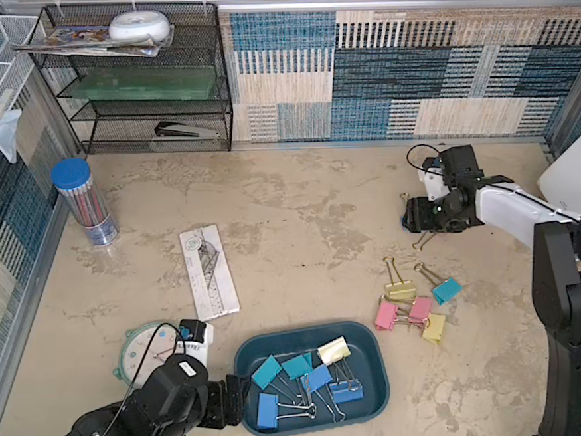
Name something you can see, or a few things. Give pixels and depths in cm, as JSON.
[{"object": "teal plastic storage box", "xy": [297, 378], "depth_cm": 85.7}, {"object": "green round alarm clock", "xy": [143, 346], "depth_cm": 89.1}, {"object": "packaged ruler card", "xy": [215, 295], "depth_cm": 97.2}, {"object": "green tray on shelf", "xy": [184, 82], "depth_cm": 107.9}, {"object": "black wire shelf rack", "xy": [132, 78], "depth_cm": 105.9}, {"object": "blue-lid pencil tube", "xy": [73, 177], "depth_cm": 91.5}]
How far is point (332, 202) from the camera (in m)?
1.122
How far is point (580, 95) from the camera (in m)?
1.140
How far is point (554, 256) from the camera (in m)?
0.579
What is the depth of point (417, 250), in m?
1.046
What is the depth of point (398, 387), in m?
0.873
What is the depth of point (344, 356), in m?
0.882
